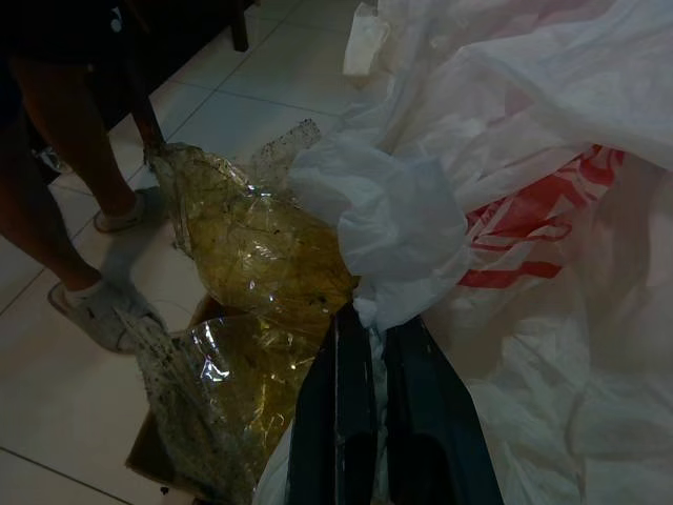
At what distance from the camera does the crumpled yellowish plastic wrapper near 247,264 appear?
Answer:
11.4 cm.
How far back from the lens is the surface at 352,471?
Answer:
6.5 cm.
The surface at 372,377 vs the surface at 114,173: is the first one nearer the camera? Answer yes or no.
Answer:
Yes.
